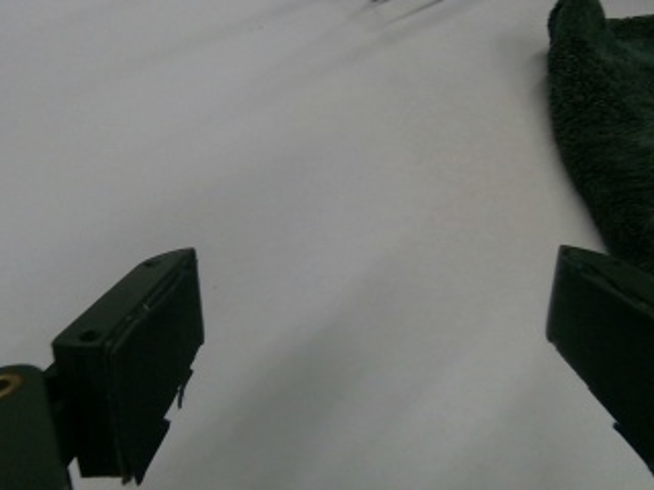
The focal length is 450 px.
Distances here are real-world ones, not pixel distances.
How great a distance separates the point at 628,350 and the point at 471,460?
8.1cm

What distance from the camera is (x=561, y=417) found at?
14.7 centimetres

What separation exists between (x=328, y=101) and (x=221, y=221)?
0.091m

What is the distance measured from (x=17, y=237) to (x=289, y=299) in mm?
110

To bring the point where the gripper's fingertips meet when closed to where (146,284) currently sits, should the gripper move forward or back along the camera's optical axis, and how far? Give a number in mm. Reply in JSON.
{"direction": "back", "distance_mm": 33}

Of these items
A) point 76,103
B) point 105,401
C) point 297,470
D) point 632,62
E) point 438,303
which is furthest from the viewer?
point 632,62

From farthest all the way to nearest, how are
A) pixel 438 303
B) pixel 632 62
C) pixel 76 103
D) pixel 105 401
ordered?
pixel 632 62 → pixel 76 103 → pixel 438 303 → pixel 105 401

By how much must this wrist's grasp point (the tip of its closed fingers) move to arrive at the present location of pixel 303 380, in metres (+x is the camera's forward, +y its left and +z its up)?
(0.035, 0.018, -0.038)

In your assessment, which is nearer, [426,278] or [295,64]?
[426,278]

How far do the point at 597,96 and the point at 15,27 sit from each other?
31.3 centimetres

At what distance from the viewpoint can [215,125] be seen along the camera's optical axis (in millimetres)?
214

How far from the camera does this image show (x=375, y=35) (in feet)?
0.874

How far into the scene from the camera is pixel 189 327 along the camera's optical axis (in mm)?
92

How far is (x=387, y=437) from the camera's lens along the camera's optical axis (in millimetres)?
140

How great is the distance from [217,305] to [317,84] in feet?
0.445

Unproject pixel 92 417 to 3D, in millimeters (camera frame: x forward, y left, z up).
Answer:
(65, 35, -26)

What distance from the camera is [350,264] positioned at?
175 millimetres

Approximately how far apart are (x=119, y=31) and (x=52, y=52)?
1.48 inches

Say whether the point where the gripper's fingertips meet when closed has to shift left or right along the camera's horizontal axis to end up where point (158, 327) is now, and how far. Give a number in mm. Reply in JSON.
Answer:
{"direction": "left", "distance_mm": 39}

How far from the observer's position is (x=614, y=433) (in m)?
0.145

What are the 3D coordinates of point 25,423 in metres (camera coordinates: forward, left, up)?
(0.055, 0.038, -0.022)

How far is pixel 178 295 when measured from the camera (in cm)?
8.7

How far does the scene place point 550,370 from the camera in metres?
0.156

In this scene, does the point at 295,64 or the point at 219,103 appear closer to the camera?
the point at 219,103

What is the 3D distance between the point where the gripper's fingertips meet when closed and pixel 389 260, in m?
0.066

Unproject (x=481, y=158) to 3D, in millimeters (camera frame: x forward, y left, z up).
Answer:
(214, -74, 42)

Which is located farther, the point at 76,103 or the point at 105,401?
the point at 76,103
